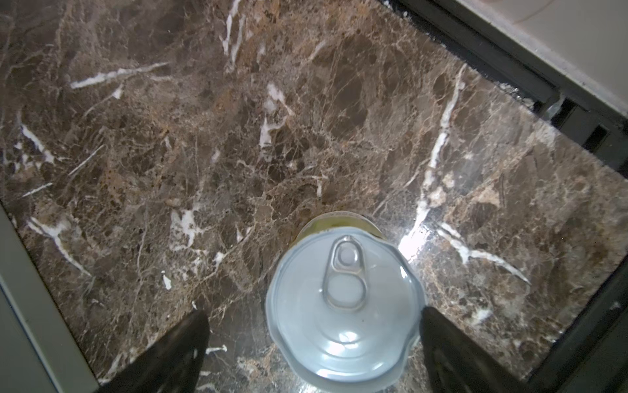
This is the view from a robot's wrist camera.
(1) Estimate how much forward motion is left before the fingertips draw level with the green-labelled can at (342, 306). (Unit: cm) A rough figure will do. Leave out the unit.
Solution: 1
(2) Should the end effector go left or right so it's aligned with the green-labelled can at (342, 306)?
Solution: right
